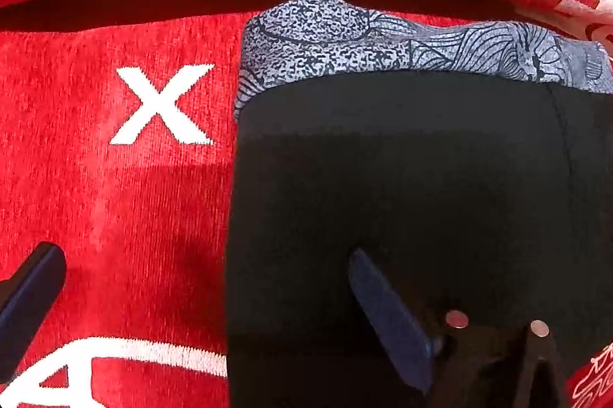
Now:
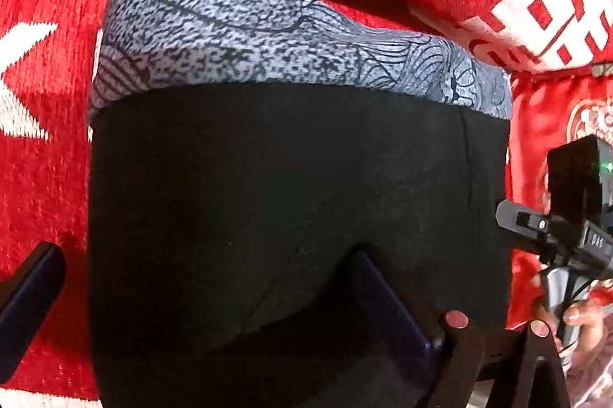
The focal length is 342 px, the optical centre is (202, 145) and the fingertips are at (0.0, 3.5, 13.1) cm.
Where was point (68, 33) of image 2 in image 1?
[222, 70]
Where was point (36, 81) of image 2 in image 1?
[202, 105]
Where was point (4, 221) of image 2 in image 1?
[177, 205]
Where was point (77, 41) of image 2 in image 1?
[230, 75]
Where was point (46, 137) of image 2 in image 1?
[211, 143]
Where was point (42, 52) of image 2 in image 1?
[205, 84]
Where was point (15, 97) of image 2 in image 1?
[187, 117]
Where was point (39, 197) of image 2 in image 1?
[205, 185]
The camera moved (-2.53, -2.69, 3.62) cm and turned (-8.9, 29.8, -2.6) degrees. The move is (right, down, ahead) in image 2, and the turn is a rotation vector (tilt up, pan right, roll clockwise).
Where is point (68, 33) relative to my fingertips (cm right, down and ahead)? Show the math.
In image 1: (222, 70)
Lens distortion: too large to triangulate
Depth by eye ≈ 13.1 cm
Right of the camera ≈ -5.7 cm
Down from the camera ≈ -4.7 cm
From the fingertips = (right, down, depth) − fingertips = (-5.7, -4.7, 13.1) − (0.0, 3.5, 13.1) = (-5.7, -8.2, 0.0) cm
If I closed now, would that point be between the fingertips? no
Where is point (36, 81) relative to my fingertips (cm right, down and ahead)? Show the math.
In image 1: (202, 105)
Lens distortion: too large to triangulate
Depth by eye ≈ 12.5 cm
Right of the camera ≈ -6.7 cm
Down from the camera ≈ -2.6 cm
From the fingertips = (right, down, depth) − fingertips = (-6.7, -2.6, 12.5) − (0.0, 3.5, 13.1) = (-6.7, -6.1, -0.6) cm
If I closed now, would that point be between the fingertips? no
